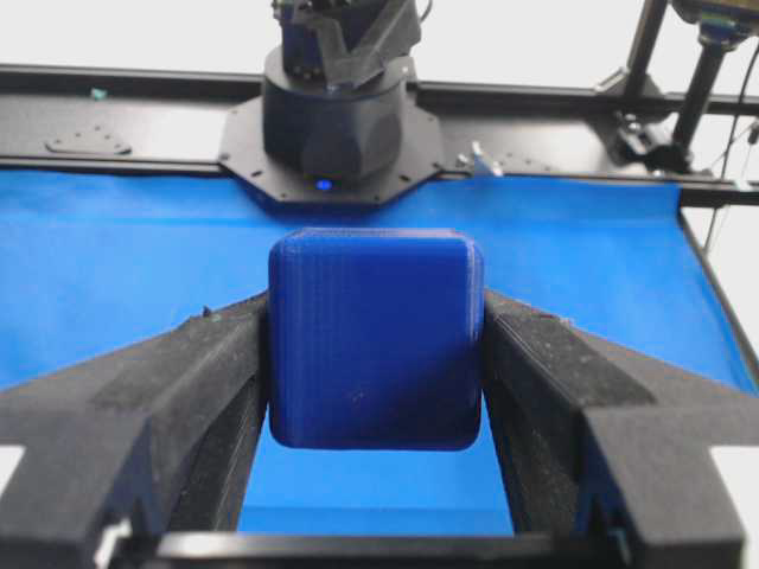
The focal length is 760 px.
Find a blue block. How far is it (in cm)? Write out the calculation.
Location: (376, 338)
Edges: (267, 340), (479, 340)
Apparent size = 479 − 267 = 212 px
Actual size ≈ 4.0 cm
Distance from the camera = focal length × actual size ÷ apparent size = 760 × 4.0 ÷ 212 = 14.3 cm
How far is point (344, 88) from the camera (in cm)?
61.5
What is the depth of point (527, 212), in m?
0.663
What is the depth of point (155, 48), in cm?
87.5
